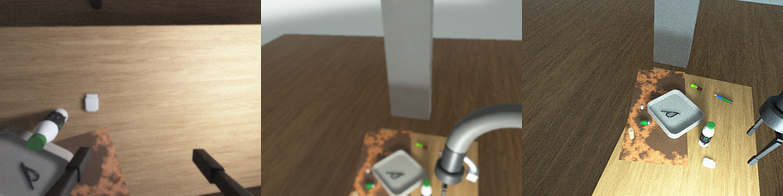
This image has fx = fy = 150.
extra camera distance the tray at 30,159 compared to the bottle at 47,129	4.9 inches
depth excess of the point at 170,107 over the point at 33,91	2.6 inches
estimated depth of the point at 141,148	18.5 inches
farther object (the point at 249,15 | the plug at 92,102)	the point at 249,15
